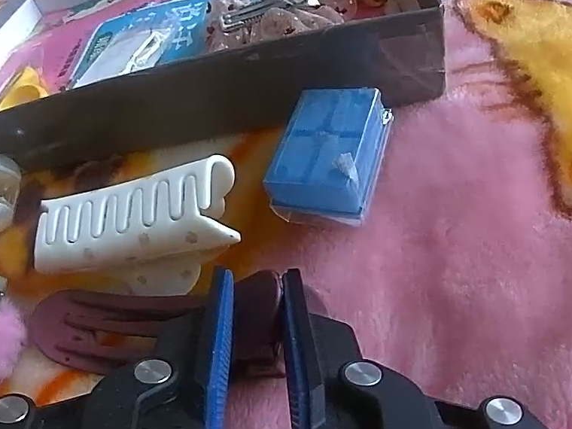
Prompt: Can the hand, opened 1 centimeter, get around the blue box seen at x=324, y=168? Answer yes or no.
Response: No

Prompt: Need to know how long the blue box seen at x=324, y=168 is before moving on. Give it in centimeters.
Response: I'd say 4.7 centimeters.

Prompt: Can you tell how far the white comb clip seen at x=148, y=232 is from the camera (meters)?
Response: It's about 0.139 meters away.

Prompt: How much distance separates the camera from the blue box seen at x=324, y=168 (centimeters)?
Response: Its depth is about 13.8 centimeters.

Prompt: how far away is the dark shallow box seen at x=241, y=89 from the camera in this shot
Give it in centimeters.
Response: About 17.3 centimeters.

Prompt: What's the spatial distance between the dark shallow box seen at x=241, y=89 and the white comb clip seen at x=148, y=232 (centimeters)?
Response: Straight line: 6.6 centimeters.

